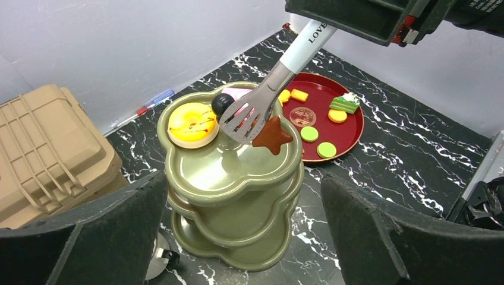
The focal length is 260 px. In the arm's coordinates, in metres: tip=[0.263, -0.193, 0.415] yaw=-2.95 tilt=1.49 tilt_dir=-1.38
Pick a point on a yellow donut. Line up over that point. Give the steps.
Yellow donut: pixel (193, 127)
Where the gripper would land: (243, 278)
Offset right in the image ≈ -0.067 m
Offset up in the image ≈ 0.140 m
Image right, in the arm's axes = (cos(yaw), sin(yaw)) = (cos(-2.95), sin(-2.95)) = (-0.982, -0.190)
Image up, in the arm's axes = (-sin(yaw), cos(yaw)) = (0.190, -0.982)
Move = offset right * image right + offset up * image up = -0.067 * (-0.982, -0.190) + 0.140 * (0.190, -0.982) = (0.092, -0.125) m
New position = tip + move = (0.263, -0.193) + (0.092, -0.125) = (0.355, -0.318) m
Length of the move = sqrt(0.092^2 + (-0.125)^2) = 0.155 m
Lined up to begin with (within 0.02 m)? 0.155 >= 0.02, so no
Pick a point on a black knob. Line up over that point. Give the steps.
Black knob: pixel (223, 100)
Where the gripper would land: (243, 278)
Offset right in the image ≈ -0.025 m
Offset up in the image ≈ 0.140 m
Image right, in the arm's axes = (cos(yaw), sin(yaw)) = (cos(-2.95), sin(-2.95)) = (-0.982, -0.190)
Image up, in the arm's axes = (-sin(yaw), cos(yaw)) = (0.190, -0.982)
Move = offset right * image right + offset up * image up = -0.025 * (-0.982, -0.190) + 0.140 * (0.190, -0.982) = (0.051, -0.133) m
New position = tip + move = (0.263, -0.193) + (0.051, -0.133) = (0.314, -0.326) m
Length of the move = sqrt(0.051^2 + (-0.133)^2) = 0.142 m
Lined up to begin with (within 0.02 m)? 0.142 >= 0.02, so no
